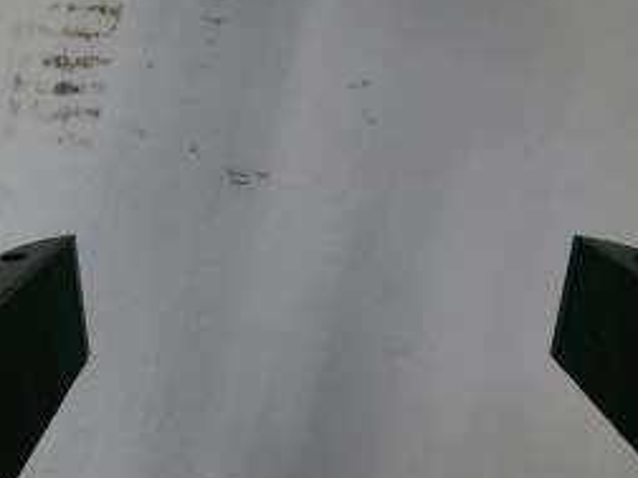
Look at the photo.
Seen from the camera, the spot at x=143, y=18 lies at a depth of 8.6 inches.
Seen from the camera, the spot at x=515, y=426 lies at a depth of 7.9 inches.
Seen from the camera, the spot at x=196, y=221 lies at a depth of 8.3 inches.
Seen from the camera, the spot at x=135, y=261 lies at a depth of 8.2 inches.
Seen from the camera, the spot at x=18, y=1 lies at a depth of 8.7 inches.
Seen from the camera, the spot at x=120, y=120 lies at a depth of 8.4 inches.
